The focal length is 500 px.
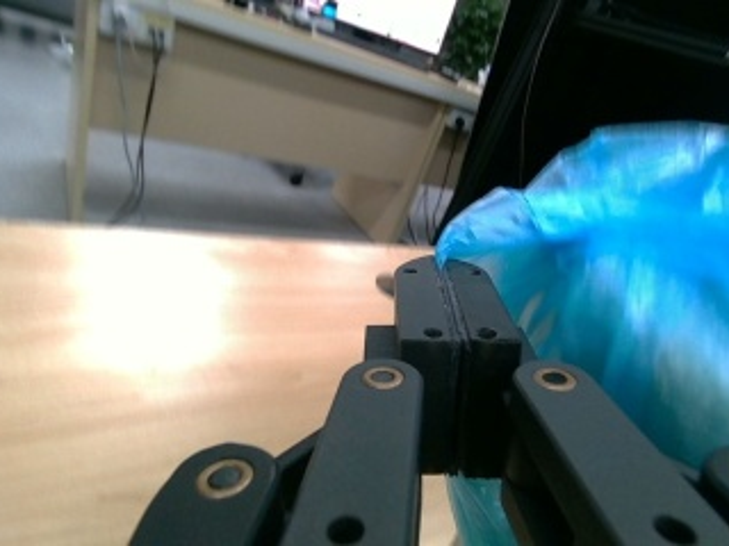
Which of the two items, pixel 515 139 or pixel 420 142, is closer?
pixel 515 139

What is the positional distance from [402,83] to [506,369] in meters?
1.796

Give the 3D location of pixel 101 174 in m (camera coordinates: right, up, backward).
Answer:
(-0.999, 0.378, -1.936)

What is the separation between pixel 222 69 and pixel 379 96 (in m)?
0.546

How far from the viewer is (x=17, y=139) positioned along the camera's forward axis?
6.387 ft

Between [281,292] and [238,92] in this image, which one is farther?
[238,92]

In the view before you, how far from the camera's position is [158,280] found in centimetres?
37.7

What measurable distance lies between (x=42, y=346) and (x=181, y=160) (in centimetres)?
221.6

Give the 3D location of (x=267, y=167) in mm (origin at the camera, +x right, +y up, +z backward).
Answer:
(-509, 562, -2657)

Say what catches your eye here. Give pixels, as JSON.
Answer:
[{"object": "bag", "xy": [684, 283]}]

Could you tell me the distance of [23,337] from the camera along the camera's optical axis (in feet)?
0.958

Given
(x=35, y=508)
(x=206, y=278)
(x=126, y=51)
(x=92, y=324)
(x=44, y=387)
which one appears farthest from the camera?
(x=126, y=51)

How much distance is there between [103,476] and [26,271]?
0.571 ft

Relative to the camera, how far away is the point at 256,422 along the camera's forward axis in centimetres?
29.2

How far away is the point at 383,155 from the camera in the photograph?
190.5 cm

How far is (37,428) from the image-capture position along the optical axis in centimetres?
24.7

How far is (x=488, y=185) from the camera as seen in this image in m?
1.585

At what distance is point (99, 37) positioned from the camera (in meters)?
1.297
